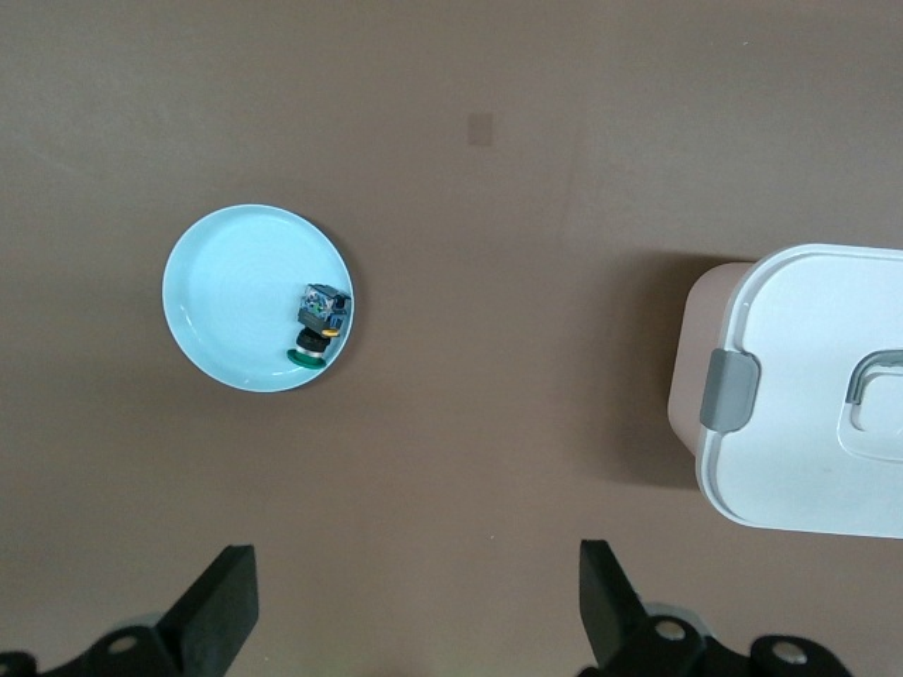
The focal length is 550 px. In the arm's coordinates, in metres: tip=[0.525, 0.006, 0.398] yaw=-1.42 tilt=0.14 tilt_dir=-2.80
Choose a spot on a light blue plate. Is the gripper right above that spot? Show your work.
Light blue plate: pixel (240, 268)
Going straight down, the gripper lands at: (434, 316)
Offset right in the image ~ -0.191 m
Offset up in the image ~ 0.052 m
Image right, in the arm's axes = (cos(yaw), sin(yaw)) = (cos(-1.42), sin(-1.42)) = (0.150, -0.989)
Image up, in the arm's axes = (-sin(yaw), cos(yaw)) = (0.989, 0.150)
Move = offset right * image right + offset up * image up = -0.191 * (0.150, -0.989) + 0.052 * (0.989, 0.150) = (0.023, 0.197) m
Goal = tip + move = (0.525, 0.006) + (0.023, 0.197) = (0.548, 0.203) m
Distance to move = sqrt(0.023**2 + 0.197**2) = 0.198 m
Lined up (within 0.02 m)? 0.198 >= 0.02, so no
